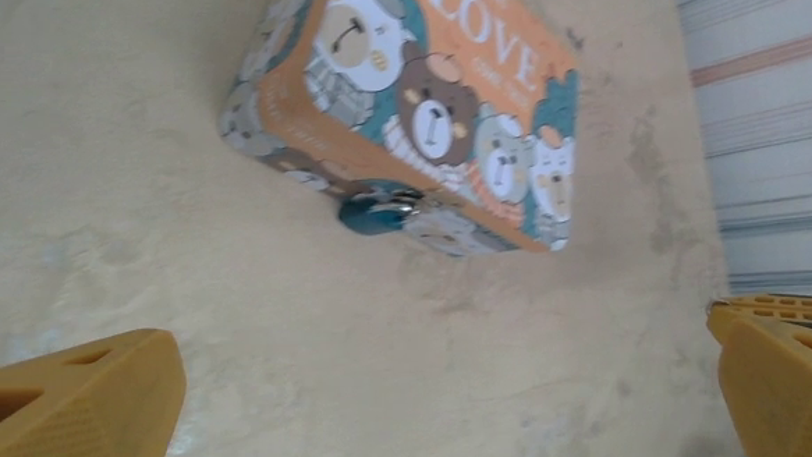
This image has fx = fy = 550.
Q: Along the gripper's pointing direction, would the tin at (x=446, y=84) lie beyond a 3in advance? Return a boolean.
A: true
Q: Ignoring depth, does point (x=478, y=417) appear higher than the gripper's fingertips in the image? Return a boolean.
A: false
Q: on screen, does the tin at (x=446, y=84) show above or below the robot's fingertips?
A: above
